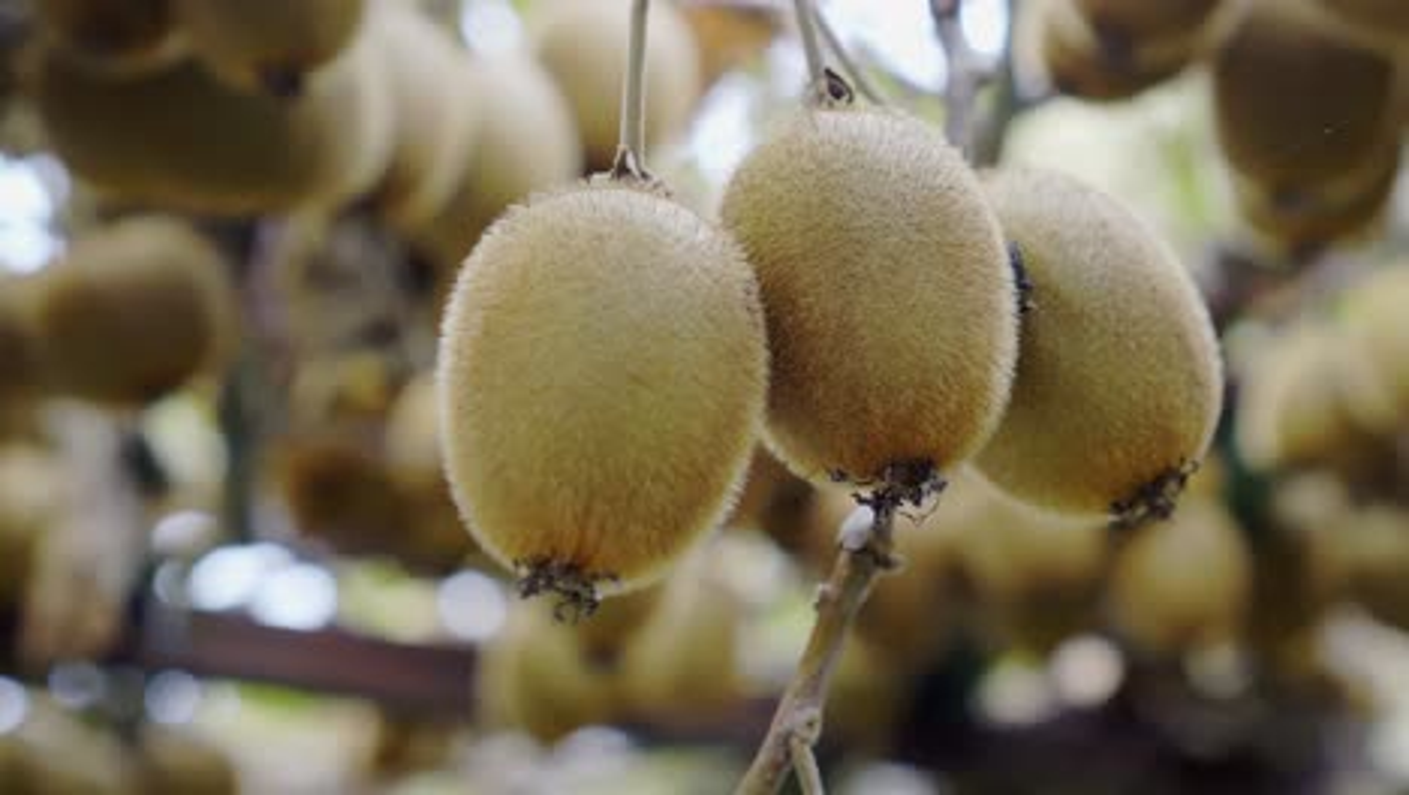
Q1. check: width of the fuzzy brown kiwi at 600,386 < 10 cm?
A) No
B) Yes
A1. B

